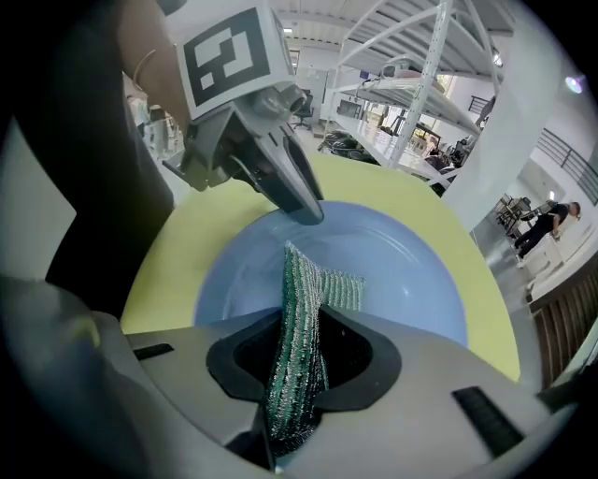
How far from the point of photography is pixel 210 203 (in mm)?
196

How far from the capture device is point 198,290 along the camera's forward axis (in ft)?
0.40

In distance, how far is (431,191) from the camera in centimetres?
33.8

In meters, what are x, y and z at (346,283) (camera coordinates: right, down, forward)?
(0.042, 0.045, 0.139)

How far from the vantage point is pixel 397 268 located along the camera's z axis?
158mm

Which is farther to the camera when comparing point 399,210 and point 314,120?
point 314,120

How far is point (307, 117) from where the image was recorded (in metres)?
3.37

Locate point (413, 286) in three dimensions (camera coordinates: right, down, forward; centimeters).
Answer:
(13.2, 5.8, 14.3)

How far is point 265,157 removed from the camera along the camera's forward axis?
93 mm

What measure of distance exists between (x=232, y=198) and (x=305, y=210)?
14.1cm

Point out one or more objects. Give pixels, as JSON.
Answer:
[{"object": "scrubber", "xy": [305, 281]}]

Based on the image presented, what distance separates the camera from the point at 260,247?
135 mm

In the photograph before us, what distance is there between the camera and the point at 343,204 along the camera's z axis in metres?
0.18

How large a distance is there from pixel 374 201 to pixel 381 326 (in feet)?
0.83

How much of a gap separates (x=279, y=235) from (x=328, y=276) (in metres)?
0.07

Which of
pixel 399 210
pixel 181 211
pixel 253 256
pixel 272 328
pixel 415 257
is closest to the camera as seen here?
pixel 272 328

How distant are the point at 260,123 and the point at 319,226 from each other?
123mm

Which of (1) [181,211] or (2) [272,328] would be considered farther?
(1) [181,211]
